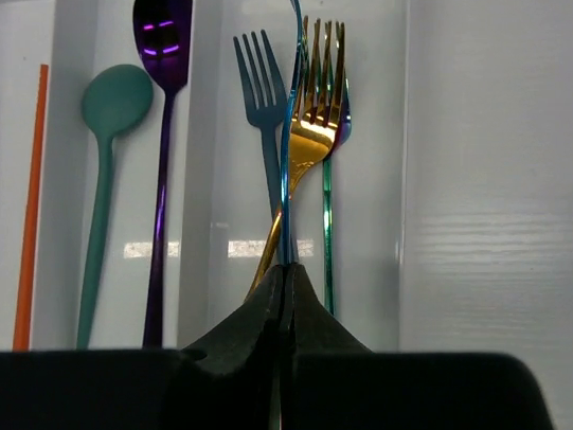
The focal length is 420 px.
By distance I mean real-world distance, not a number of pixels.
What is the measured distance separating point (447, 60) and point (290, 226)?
113 millimetres

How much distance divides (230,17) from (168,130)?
0.070 meters

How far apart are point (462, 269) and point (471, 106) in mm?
79

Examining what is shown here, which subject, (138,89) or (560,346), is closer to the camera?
(560,346)

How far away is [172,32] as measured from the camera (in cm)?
21.7

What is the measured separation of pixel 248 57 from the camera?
8.66 inches

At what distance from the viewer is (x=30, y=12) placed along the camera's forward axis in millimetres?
266

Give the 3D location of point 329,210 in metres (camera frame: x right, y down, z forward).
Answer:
(0.022, -0.002, 0.208)

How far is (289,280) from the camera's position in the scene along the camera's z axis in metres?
0.127

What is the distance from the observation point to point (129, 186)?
240mm

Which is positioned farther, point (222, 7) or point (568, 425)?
point (222, 7)

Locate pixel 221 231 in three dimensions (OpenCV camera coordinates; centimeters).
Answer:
(-3.4, 0.9, 22.3)

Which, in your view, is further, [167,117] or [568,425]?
[167,117]

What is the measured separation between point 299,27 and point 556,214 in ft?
0.503

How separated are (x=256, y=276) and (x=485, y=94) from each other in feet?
0.469

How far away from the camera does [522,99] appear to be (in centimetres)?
19.4

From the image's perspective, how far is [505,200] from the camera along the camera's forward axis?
192 mm

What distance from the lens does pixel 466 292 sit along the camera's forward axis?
193 mm

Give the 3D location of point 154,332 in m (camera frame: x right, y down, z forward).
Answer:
(-0.072, 0.064, 0.229)

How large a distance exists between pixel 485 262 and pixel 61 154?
0.742 feet

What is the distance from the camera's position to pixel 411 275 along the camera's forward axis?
19.9 centimetres
